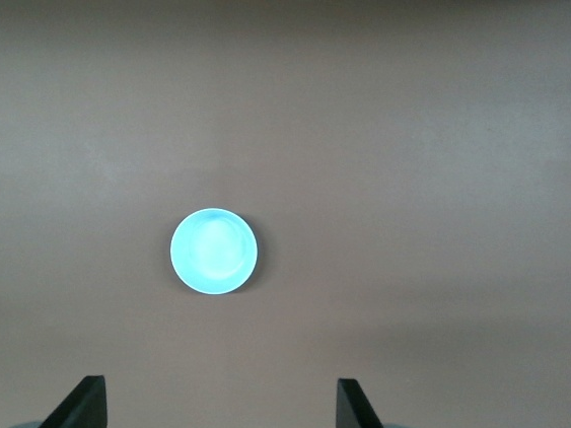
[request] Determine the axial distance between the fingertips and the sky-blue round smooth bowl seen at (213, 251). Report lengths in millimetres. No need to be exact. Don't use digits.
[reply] four hundred twenty millimetres
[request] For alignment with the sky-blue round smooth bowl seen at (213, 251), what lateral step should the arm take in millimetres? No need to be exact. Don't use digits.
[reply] left forty-one millimetres
